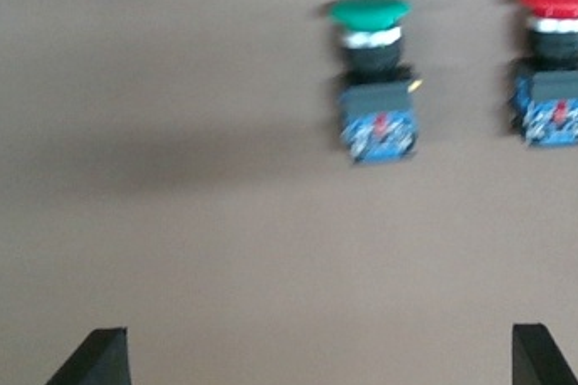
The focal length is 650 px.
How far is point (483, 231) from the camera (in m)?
0.37
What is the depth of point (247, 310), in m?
0.36
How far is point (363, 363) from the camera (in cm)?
38.1
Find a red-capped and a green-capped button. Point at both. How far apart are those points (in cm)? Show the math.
Red-capped: at (548, 0), depth ≈ 30.7 cm
Green-capped button: at (377, 12), depth ≈ 30.2 cm
Offset in the image plane ≈ 8.1 cm
Depth offset = 30.7 - 30.2 = 0.5 cm
Straight-line distance = sqrt(offset in the image plane^2 + depth offset^2) = sqrt(8.1^2 + 0.5^2) = 8.1 cm
